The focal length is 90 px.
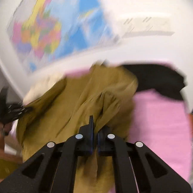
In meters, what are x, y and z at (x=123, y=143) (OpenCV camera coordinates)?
(0.022, 0.038, 0.066)

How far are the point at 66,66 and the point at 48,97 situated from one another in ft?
0.87

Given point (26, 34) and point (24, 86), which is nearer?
point (26, 34)

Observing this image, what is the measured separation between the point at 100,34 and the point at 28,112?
46.1cm

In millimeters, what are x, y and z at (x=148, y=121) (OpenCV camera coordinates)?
(144, 68, 219)

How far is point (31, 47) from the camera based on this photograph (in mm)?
494

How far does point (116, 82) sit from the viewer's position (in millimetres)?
326

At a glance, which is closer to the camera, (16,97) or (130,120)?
(130,120)

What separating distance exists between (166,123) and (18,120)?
0.51 meters

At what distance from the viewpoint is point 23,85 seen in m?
0.97

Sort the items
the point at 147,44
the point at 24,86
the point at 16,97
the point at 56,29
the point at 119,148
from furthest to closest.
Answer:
the point at 16,97
the point at 24,86
the point at 56,29
the point at 147,44
the point at 119,148

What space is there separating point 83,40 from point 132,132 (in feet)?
1.45

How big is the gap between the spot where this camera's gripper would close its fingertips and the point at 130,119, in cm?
15.0

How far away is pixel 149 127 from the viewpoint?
20.6 centimetres

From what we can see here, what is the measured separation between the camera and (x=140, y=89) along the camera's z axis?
11.70 inches

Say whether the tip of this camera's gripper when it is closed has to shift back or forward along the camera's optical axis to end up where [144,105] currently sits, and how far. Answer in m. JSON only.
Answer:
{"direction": "forward", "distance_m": 0.126}

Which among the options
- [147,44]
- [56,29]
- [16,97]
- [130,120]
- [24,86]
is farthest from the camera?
[16,97]

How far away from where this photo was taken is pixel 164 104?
0.756 feet

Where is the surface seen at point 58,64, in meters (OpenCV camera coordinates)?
(-0.252, -0.216, 0.561)

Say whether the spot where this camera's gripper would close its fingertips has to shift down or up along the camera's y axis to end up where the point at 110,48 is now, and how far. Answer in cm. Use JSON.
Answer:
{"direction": "up", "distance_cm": 26.2}

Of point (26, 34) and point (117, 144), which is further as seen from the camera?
point (26, 34)

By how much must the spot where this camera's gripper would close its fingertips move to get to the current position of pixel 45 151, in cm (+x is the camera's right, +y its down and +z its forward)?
(-3.6, 0.6, -7.5)

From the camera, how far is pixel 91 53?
1.445 feet

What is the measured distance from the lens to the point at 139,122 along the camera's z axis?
0.742ft

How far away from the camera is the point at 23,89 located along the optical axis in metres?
1.07

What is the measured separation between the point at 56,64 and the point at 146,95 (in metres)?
0.57

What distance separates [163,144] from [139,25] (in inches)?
16.64
